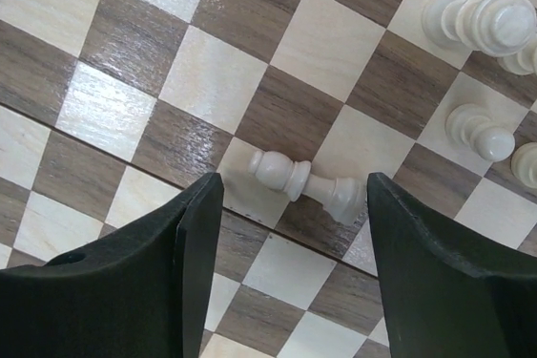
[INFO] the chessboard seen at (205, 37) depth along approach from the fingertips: 0.035 meters
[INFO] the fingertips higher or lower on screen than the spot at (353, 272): higher
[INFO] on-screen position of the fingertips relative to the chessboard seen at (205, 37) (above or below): below
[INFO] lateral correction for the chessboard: left
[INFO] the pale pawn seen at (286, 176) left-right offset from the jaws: left by 0.003 meters
